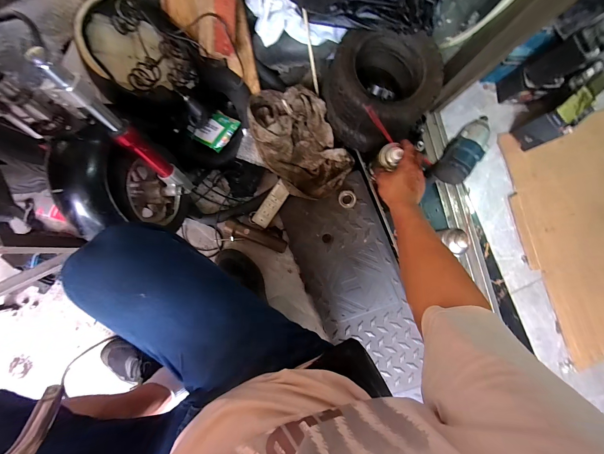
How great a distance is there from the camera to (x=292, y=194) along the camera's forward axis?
2.509 feet

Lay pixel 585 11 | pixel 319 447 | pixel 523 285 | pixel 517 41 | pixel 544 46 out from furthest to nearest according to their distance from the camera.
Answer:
1. pixel 523 285
2. pixel 544 46
3. pixel 585 11
4. pixel 517 41
5. pixel 319 447

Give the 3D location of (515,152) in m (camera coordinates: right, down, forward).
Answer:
(0.652, -0.227, 0.819)

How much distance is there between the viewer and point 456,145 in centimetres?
49.2

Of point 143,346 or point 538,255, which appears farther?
point 538,255

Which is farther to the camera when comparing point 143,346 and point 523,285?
point 523,285

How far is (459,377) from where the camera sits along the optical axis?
9.70 inches

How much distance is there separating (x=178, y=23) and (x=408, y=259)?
775 millimetres

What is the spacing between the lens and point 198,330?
0.358 metres

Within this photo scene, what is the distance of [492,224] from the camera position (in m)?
0.776

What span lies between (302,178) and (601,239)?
94.5cm

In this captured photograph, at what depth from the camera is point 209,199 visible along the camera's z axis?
0.774 m

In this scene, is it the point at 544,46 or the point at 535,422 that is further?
the point at 544,46

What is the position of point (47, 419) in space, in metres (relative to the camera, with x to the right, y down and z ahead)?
(-0.203, 0.154, 0.216)

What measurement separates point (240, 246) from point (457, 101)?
79.9cm

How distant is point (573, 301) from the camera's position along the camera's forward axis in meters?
0.788

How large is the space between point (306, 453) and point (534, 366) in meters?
0.203

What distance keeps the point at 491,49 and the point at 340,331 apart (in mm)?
747

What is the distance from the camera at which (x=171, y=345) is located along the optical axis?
354 millimetres

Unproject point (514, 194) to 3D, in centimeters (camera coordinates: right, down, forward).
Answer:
(63.1, -9.6, 79.6)

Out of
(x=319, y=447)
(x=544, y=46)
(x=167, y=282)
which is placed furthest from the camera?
(x=544, y=46)

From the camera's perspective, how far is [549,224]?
2.612ft

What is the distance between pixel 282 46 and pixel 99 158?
485 millimetres
